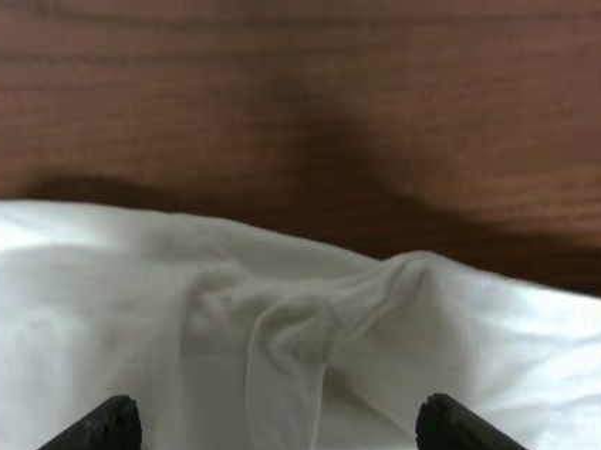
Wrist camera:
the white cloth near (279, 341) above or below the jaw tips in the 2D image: above
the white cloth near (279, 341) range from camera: 5.5 inches
